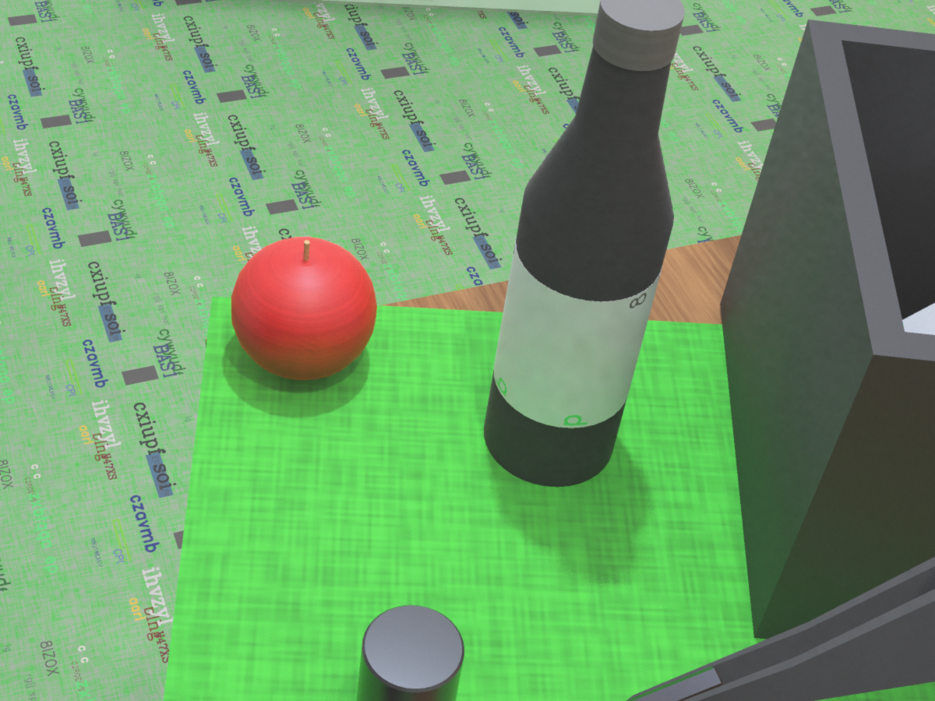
> How far do you reckon point [375, 251] is from the bottle seen at [587, 259]? Report lengths in cm.
156.6
> How far do you reckon point [603, 450] is from point [760, 118]? Report lengths in cm.
185.9
> How far do you reckon point [933, 559] is from point [573, 217]? Report lengths in cm.
21.2
> How far do you reckon point [114, 413] is from point [523, 262]? Report lengths in cm.
135.9
> Which lies at the greater depth: point [933, 559] or point [523, 262]?
point [523, 262]
> How much farther from the viewer is point [375, 251] than point [603, 450]? Report lengths in cm.
146.1
> Is the bottle seen at [587, 259] farther from the camera than point [114, 413], or is it the other way around?
point [114, 413]
